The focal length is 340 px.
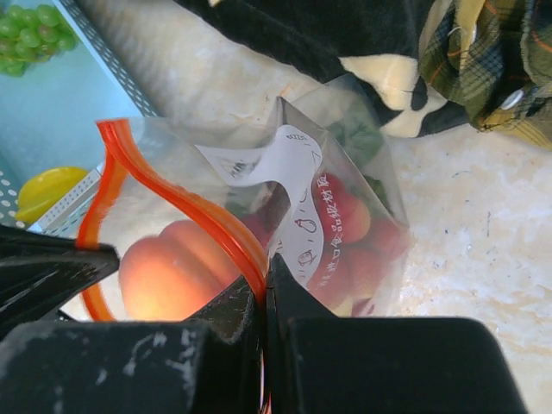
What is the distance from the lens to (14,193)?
384mm

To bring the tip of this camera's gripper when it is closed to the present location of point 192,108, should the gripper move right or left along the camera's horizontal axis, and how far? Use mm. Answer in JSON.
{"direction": "left", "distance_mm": 88}

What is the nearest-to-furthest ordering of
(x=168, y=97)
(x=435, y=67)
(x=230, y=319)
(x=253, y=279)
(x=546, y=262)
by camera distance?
(x=230, y=319) < (x=253, y=279) < (x=435, y=67) < (x=546, y=262) < (x=168, y=97)

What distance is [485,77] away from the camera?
187 mm

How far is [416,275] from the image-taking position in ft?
1.106

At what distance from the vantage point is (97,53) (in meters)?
0.298

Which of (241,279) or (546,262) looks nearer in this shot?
(241,279)

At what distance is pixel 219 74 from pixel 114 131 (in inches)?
10.35

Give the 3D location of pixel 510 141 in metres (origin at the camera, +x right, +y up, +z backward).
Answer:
(0.223, 0.065, -0.319)

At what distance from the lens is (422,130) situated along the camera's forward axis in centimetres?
30.7

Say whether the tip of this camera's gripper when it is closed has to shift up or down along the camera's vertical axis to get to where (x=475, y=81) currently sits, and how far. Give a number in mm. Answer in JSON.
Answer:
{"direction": "up", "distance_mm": 91}

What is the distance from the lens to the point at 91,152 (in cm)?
39.0

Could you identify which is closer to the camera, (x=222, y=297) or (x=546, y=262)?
(x=222, y=297)

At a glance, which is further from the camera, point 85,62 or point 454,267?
point 85,62

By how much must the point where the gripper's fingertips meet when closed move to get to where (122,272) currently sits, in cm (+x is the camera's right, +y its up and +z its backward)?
(-8.6, -1.7, -4.7)

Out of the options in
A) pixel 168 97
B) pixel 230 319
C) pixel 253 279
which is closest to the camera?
pixel 230 319

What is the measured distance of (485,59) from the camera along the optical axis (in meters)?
0.186

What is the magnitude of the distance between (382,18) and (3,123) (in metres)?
0.446

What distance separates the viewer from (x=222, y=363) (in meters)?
0.038

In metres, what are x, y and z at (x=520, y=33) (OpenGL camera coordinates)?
(0.136, 0.099, -0.186)

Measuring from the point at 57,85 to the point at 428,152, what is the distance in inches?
16.69

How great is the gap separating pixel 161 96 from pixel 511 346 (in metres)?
0.445

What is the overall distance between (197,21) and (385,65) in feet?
0.739

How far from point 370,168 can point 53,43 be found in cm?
37.4

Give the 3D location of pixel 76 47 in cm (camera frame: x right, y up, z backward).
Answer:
(-23.3, 19.0, -39.0)

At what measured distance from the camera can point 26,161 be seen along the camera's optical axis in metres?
0.406

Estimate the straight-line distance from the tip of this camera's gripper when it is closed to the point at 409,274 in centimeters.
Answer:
23.8
